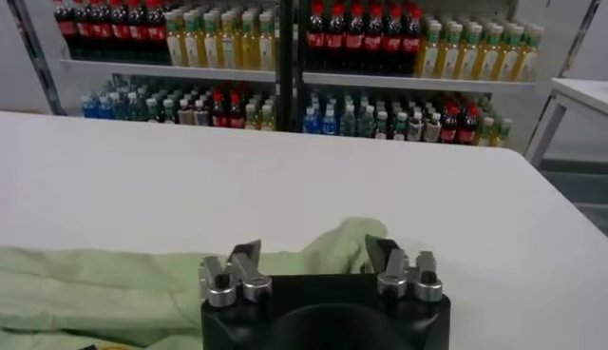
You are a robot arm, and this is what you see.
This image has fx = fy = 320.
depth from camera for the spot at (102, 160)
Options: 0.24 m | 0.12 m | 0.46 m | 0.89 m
0.46 m
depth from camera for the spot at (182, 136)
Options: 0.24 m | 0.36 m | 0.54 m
0.54 m
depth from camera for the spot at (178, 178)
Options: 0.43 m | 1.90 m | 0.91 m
0.43 m
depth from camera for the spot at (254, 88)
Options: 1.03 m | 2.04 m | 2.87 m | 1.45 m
1.45 m
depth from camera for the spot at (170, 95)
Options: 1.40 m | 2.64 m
1.40 m
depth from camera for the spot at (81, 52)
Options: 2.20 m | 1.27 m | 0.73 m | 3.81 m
1.27 m
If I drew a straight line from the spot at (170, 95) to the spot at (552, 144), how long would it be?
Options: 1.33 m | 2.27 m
2.27 m
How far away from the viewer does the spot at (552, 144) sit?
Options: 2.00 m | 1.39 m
2.00 m
